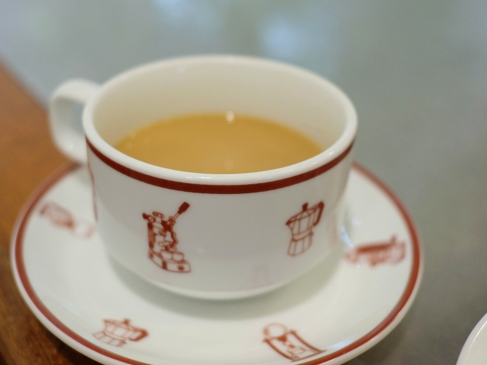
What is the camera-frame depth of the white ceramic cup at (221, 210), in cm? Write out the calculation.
Edges: (50, 127), (356, 127)
Real size across the line of sight ≈ 11.2 cm
Size in the image = 356 − 50 = 306 px
Focal length ≈ 460 px
Depth = focal length × real size / size in the image = 460 × 11.2 / 306 = 16.8 cm
